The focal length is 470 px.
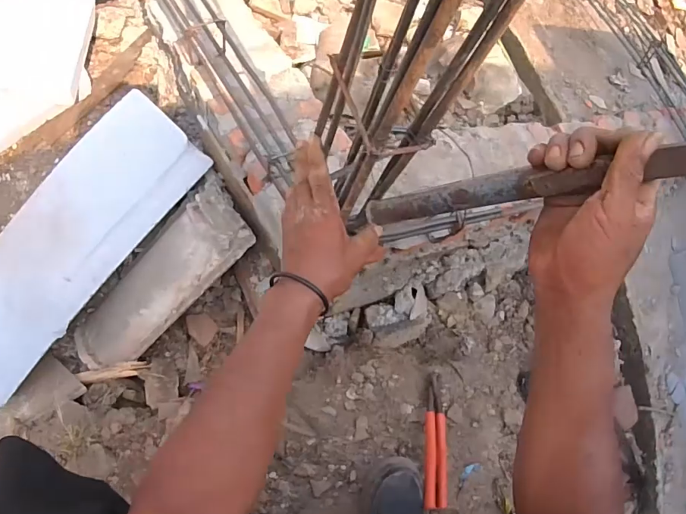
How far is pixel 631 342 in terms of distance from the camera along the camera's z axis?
0.796 metres

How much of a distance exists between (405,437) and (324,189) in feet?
1.483

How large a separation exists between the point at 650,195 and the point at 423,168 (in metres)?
0.452

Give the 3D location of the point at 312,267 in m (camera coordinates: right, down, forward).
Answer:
(-0.029, 0.010, 0.446)

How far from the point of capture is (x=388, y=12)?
2.986 ft

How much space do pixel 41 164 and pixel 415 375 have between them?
0.770m

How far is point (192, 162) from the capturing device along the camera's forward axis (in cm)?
74.6

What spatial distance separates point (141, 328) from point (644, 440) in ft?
3.324

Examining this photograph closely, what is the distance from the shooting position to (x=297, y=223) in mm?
468

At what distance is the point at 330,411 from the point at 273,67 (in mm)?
560

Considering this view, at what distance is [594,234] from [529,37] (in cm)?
89.5

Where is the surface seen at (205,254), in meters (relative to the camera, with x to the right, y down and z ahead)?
(-0.219, -0.005, 0.721)

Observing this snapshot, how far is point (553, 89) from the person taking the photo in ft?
2.923

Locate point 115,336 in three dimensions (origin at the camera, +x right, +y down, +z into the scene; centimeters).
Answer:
(-40.5, 13.9, 75.5)

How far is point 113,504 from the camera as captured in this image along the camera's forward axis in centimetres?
28.6

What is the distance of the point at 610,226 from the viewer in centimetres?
24.7

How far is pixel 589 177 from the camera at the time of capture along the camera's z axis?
28.1 cm

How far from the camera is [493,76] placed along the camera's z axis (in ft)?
2.878
